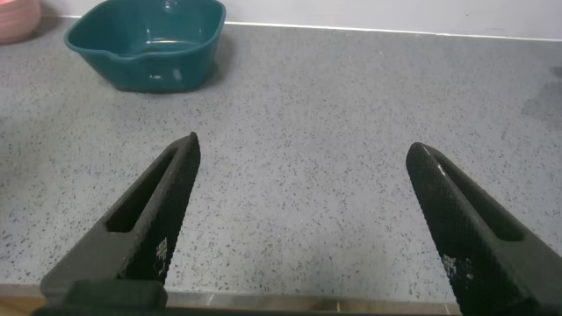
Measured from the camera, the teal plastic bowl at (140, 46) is 514 millimeters away.
